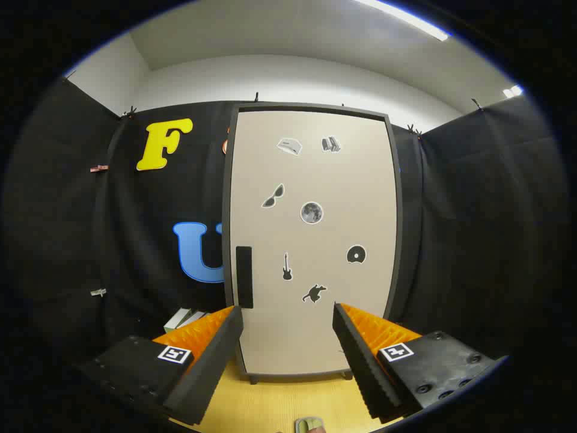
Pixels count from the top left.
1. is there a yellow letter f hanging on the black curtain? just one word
yes
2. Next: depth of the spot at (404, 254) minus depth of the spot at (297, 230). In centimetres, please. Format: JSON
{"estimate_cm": 64.5}
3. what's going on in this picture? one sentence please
a gripper with orange and black fingers is facing a pale door panel with stickers on it, with black curtains and big colourful letters around it.
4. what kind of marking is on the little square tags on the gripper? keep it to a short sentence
they have black and white marker patterns on them.
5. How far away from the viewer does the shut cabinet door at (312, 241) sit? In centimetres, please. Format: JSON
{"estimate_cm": 38.8}
